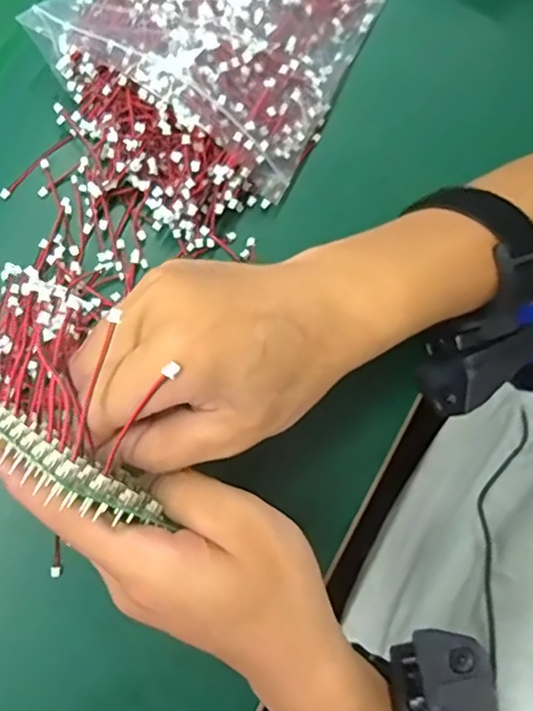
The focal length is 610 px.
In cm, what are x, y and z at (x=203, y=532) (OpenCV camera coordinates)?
(-2.6, 6.8, 23.3)

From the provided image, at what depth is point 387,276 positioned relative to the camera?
0.25 m

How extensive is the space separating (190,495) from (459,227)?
16.2cm

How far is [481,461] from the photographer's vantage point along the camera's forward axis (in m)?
0.49

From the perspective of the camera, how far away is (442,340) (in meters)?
0.31

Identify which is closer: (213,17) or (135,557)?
(135,557)

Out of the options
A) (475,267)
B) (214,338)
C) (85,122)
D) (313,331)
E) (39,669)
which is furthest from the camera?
(85,122)

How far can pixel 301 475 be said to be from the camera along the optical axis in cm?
42.3

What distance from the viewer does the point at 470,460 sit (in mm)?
496

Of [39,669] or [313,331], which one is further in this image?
[39,669]

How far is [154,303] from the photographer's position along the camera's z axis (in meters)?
0.21

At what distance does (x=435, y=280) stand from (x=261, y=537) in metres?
0.13

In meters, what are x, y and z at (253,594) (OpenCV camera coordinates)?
(-0.006, 0.088, 0.224)

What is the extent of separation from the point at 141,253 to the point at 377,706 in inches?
9.56

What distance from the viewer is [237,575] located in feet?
0.74

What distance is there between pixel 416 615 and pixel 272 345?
32.3 centimetres

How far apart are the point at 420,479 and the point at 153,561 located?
323mm

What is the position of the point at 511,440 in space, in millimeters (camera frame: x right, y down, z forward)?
(189, 67, 500)

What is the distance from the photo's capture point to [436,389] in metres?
0.30

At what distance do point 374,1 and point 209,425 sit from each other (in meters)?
0.30

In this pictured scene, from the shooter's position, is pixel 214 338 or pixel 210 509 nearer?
pixel 214 338

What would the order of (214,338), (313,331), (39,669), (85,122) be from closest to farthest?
(214,338), (313,331), (39,669), (85,122)

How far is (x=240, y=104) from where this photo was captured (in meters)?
0.32
